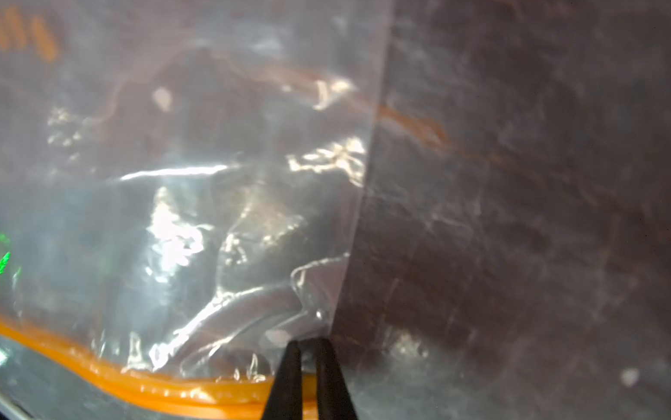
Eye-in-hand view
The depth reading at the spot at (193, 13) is 0.074 m.
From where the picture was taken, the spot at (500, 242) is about 0.086 m away.
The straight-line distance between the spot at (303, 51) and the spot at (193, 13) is 0.032 m.
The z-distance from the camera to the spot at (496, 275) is 0.088 m.
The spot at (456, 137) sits 0.079 m from the camera.
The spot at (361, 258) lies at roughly 0.090 m from the camera.
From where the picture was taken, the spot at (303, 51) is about 0.076 m away.
